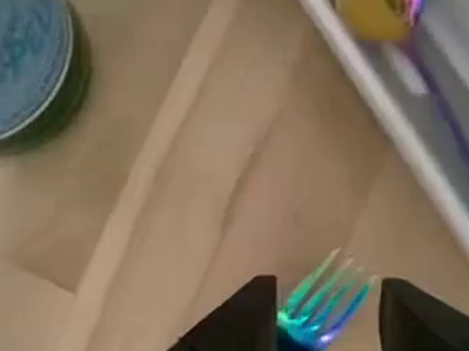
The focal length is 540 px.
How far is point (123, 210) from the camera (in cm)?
21.7
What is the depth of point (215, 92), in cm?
22.2
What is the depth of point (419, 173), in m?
0.206
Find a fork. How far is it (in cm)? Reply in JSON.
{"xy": [325, 298], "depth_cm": 20.7}
